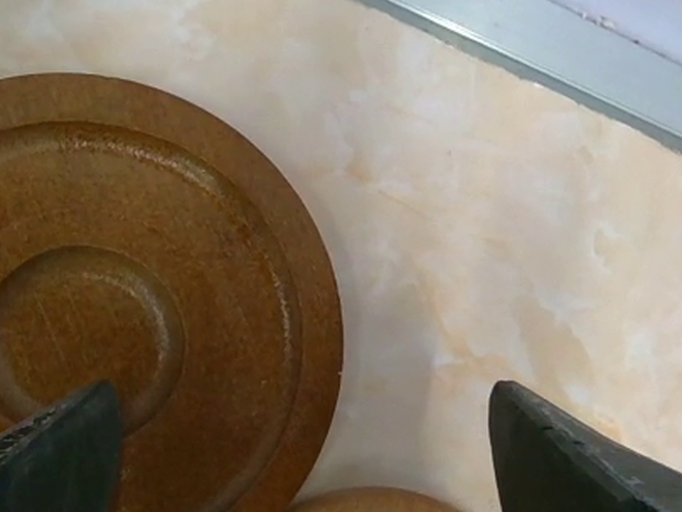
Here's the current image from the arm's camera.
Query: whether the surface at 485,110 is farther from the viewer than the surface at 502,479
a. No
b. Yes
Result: b
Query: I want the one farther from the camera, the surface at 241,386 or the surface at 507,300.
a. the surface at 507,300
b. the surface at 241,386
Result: a
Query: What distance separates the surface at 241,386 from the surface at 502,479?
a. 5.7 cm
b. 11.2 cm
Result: a
